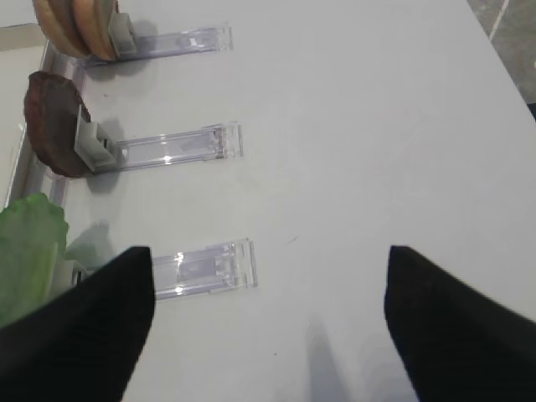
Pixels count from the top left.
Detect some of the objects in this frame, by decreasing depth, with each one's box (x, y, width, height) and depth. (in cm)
1. clear plastic rail: [81, 24, 151, 44], 47.0 cm
2. clear plastic rail: [95, 122, 148, 52], 39.4 cm
3. clear plastic rail: [153, 239, 104, 61], 32.8 cm
4. brown toy patty: [24, 71, 66, 107], 32.4 cm
5. green toy lettuce: [0, 193, 69, 134], 28.0 cm

